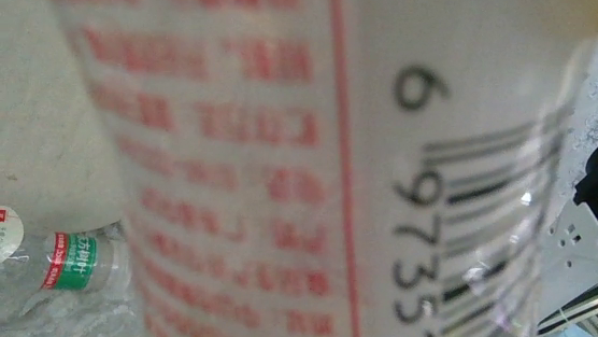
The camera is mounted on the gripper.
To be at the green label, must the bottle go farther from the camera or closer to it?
farther
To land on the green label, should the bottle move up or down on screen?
down
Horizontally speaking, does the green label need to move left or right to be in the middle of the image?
right
